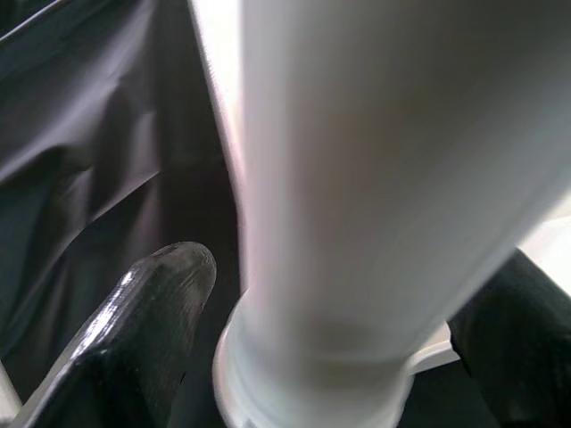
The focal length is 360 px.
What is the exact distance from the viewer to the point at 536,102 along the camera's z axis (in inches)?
2.23

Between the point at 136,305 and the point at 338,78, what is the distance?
5.3 cm

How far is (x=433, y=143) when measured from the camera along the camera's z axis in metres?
0.063

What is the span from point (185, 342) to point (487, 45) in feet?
0.255

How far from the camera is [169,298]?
0.073 metres

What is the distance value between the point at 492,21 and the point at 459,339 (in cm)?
6.2

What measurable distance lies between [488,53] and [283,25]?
0.126ft

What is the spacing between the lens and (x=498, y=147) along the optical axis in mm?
55

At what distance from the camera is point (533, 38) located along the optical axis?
52 millimetres

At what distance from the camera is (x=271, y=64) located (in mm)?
75

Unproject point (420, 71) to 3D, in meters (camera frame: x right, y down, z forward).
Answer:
(0.019, -0.020, 0.051)

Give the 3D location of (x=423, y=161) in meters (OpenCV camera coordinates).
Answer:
(0.028, -0.010, 0.074)

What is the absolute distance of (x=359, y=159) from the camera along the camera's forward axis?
0.067m

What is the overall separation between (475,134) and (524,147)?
1.2 centimetres

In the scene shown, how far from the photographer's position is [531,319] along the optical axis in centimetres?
6.6

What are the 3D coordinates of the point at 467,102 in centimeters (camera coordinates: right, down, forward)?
(2.6, -1.6, 5.2)

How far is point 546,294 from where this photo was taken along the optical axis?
0.067m
